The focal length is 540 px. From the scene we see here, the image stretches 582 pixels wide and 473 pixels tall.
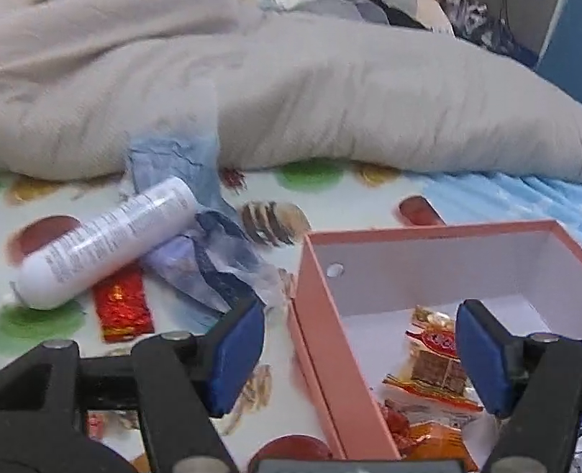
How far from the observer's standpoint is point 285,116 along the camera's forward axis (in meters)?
0.757

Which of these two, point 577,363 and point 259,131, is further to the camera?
point 259,131

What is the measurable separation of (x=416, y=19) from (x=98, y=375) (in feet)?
5.317

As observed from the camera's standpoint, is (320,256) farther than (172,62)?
No

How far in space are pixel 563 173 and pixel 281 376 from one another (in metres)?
0.641

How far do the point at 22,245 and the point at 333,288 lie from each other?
14.36 inches

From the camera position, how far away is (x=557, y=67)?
171.4cm

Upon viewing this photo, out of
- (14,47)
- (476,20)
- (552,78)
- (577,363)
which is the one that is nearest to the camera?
(577,363)

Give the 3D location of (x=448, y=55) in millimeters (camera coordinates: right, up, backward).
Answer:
(313, 363, -1012)

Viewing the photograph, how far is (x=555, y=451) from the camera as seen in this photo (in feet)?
0.205

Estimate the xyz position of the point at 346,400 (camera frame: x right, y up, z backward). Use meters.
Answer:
(0.040, -0.126, -0.400)

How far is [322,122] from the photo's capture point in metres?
0.767

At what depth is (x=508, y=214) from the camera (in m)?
0.781

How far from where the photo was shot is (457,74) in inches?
36.26

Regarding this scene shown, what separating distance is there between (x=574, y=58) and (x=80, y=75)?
1646 mm

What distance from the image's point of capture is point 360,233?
512 mm

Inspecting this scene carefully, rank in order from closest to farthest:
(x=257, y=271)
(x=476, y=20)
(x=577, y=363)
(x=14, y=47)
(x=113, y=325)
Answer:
(x=577, y=363) → (x=113, y=325) → (x=257, y=271) → (x=14, y=47) → (x=476, y=20)

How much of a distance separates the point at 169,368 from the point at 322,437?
0.401 metres

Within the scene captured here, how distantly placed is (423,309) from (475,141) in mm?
350

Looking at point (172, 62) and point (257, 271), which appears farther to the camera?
point (172, 62)

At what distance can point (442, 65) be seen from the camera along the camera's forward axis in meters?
0.947

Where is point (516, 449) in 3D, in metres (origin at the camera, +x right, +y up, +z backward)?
(0.029, -0.030, -0.065)

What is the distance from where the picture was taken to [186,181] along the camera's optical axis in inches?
24.86
